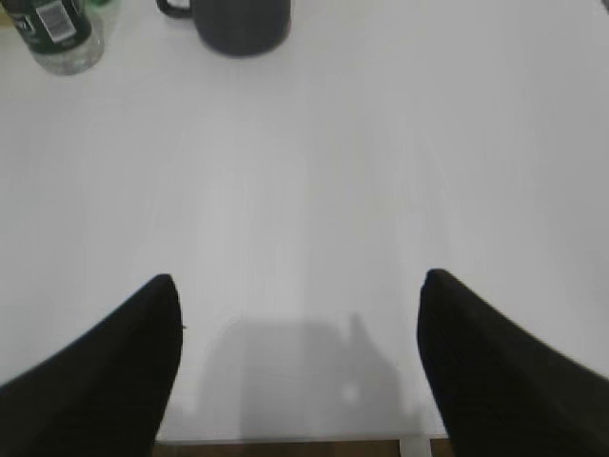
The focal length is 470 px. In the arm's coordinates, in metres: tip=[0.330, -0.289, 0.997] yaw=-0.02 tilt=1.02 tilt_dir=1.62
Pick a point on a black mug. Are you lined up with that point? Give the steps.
Black mug: at (238, 28)
Going straight down, the gripper lands at: (330, 423)
Error right in the image ≈ -0.061 m
Error up in the image ≈ 0.298 m
Image right, in the arm's axes = (cos(yaw), sin(yaw)) = (cos(-0.02), sin(-0.02)) = (1.000, -0.020)
Image up, in the arm's axes = (-sin(yaw), cos(yaw)) = (0.020, 1.000)
Move = error right × image right + error up × image up = -0.061 × (1.000, -0.020) + 0.298 × (0.020, 1.000) = (-0.055, 0.299) m
Goal = tip + move = (0.330, -0.289) + (-0.055, 0.299) = (0.275, 0.010) m
Length of the move = √((-0.055)² + 0.299²) = 0.304 m
Lined up (within 0.02 m)? 0.304 ≥ 0.02, so no
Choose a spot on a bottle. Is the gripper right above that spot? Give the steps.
Bottle: at (58, 32)
Going straight down, the gripper lands at: (330, 423)
Error right in the image ≈ -0.191 m
Error up in the image ≈ 0.269 m
Image right, in the arm's axes = (cos(yaw), sin(yaw)) = (cos(-0.02), sin(-0.02)) = (1.000, -0.020)
Image up, in the arm's axes = (-sin(yaw), cos(yaw)) = (0.020, 1.000)
Move = error right × image right + error up × image up = -0.191 × (1.000, -0.020) + 0.269 × (0.020, 1.000) = (-0.186, 0.273) m
Goal = tip + move = (0.330, -0.289) + (-0.186, 0.273) = (0.144, -0.016) m
Length of the move = √((-0.186)² + 0.273²) = 0.330 m
Lined up (within 0.02 m)? 0.330 ≥ 0.02, so no
